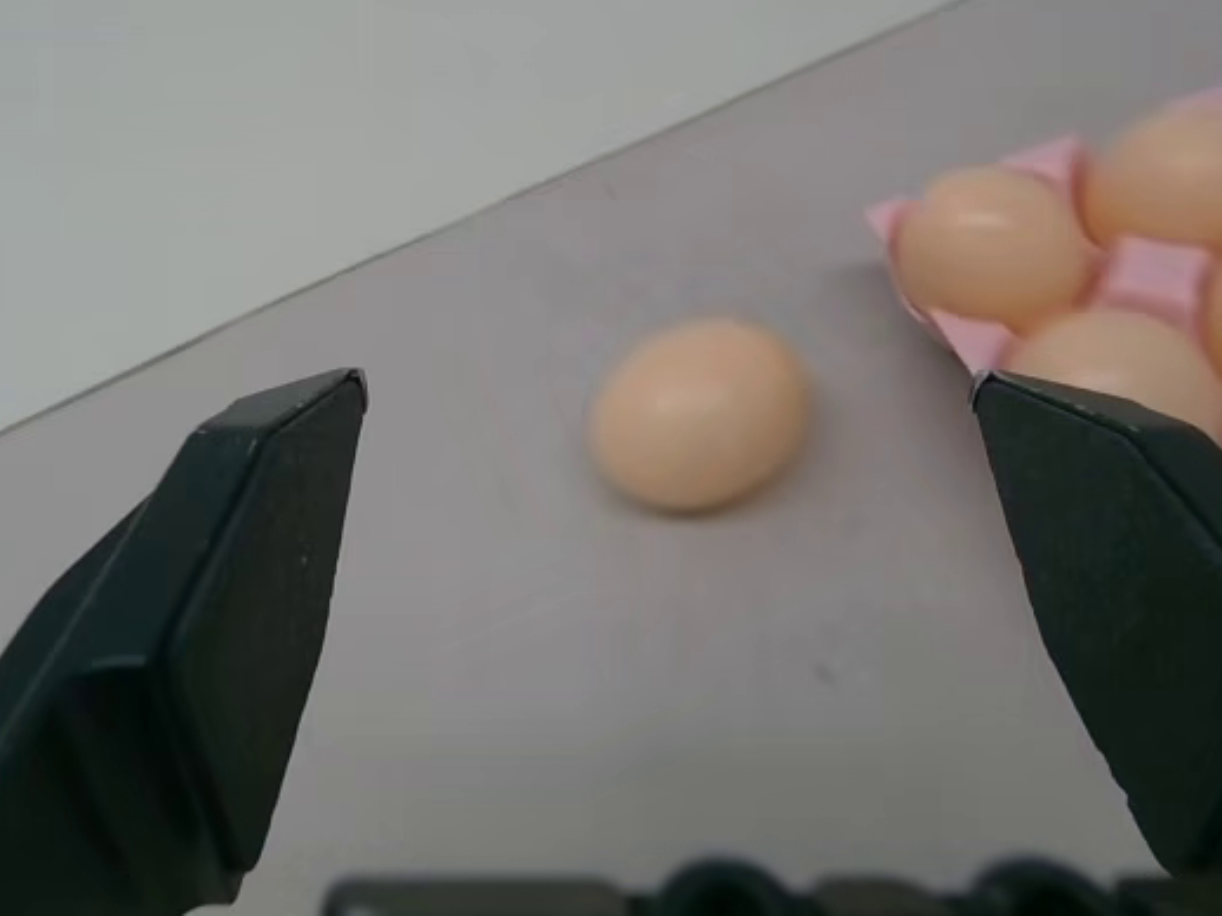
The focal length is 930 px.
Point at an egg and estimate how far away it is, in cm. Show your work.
Location: (705, 410)
Endpoints: (625, 492), (778, 339)
Apparent size = sqrt((778 - 625)^2 + (492 - 339)^2) = 216 px
Actual size: about 4.6 cm
Distance = focal length * actual size / apparent size = 930 * 4.6 / 216 = 19.8 cm
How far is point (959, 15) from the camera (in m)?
0.312
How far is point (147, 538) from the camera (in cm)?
6.7
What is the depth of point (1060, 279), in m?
0.195
